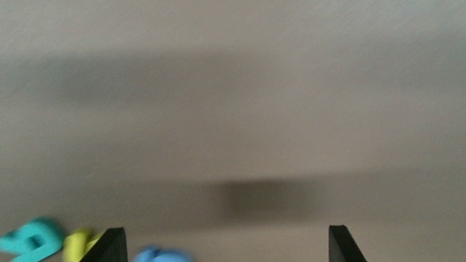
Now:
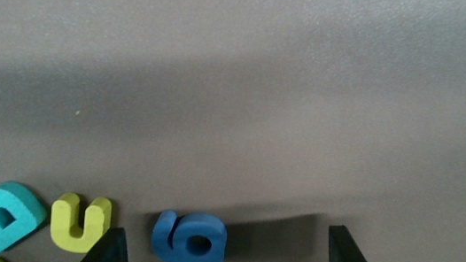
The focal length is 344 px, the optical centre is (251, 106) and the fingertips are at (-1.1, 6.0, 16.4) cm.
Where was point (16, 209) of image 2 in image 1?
[43, 237]
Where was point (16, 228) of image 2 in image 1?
[43, 250]
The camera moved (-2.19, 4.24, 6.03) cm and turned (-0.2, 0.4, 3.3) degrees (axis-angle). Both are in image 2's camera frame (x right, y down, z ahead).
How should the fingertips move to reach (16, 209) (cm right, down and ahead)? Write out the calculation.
Match in image 1: (43, 237)
Lens distortion: small
Without the rotation = (43, 237) rotated by (0.2, -0.4, -3.3) degrees = (48, 248)
Parallax in y = 248 - 209 = 39 px
Pixels from centre = 248 - 106 = 142 px
Depth = (focal length · move down - pixels from centre · move ahead) / parallax = (344 · 4.24 - 142 · 6.03) / 39 = (1458.56 - 856.26) / 39 = 602.3 / 39 = 15.4 cm
Right of the camera = (x - centre x) · depth / focal length = (16 - 251) · 15.4 / 344 = -10.5 cm
Down from the camera = (y - centre y) · depth / focal length = (209 - 106) · 15.4 / 344 = 4.6 cm
Offset = (right, down, depth) - fingertips = (-10.5, 4.6, 15.4) - (-1.1, 6.0, 16.4) = (-9.4, -1.4, -1.0) cm
Between the fingers? no
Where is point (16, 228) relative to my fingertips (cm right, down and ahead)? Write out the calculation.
Match in image 1: (43, 250)
Lens distortion: small
Without the rotation = (43, 250) rotated by (0.2, -0.4, -3.3) degrees = (49, 261)
Parallax in x = 49 - 16 = 33 px
Pixels from centre = 49 - 251 = -202 px
Depth = (focal length · move right - pixels from centre · move ahead) / parallax = (344 · (-2.19) - (-202) · 6.03) / 33 = (-753.36 - (-1218.06)) / 33 = 464.7 / 33 = 14.1 cm
Right of the camera = (x - centre x) · depth / focal length = (16 - 251) · 14.1 / 344 = -9.6 cm
Down from the camera = (y - centre y) · depth / focal length = (228 - 106) · 14.1 / 344 = 5.0 cm
Offset = (right, down, depth) - fingertips = (-9.6, 5.0, 14.1) - (-1.1, 6.0, 16.4) = (-8.5, -1.0, -2.3) cm
Between the fingers? no
